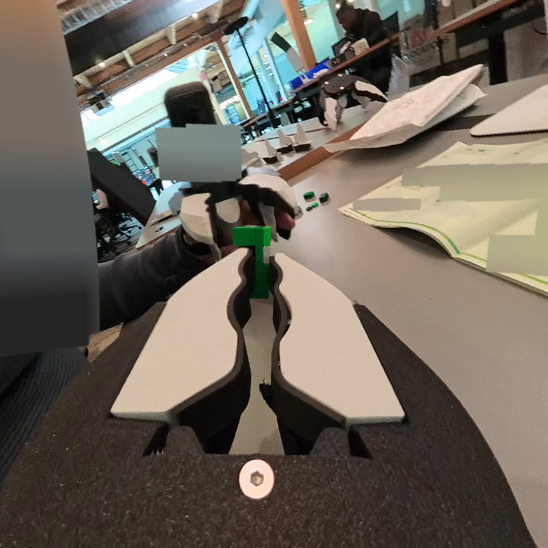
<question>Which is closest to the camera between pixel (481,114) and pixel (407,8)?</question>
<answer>pixel (481,114)</answer>
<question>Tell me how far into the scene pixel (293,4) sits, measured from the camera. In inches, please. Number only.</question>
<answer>175.7</answer>
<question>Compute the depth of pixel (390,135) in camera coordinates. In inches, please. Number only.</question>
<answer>18.6</answer>
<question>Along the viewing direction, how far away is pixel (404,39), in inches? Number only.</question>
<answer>186.9</answer>
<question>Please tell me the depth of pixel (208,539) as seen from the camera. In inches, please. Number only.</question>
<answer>1.6</answer>
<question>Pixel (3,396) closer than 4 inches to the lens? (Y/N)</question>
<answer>N</answer>
